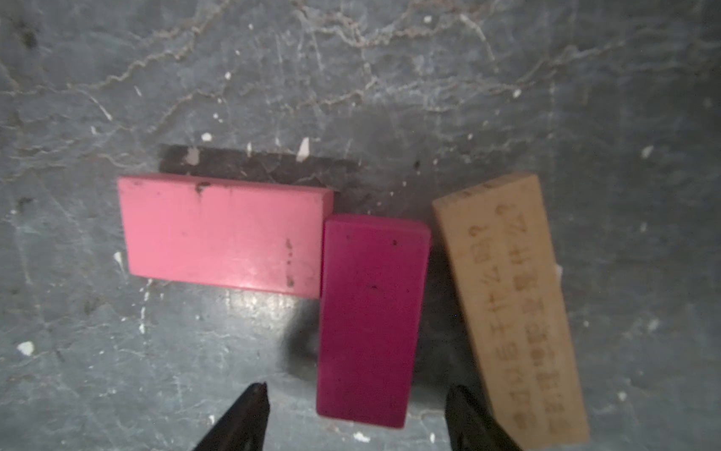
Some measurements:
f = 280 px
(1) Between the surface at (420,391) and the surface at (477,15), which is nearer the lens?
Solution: surface at (477,15)
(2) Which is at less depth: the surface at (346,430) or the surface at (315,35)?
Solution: surface at (315,35)
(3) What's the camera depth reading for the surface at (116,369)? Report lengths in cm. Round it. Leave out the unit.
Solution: 11
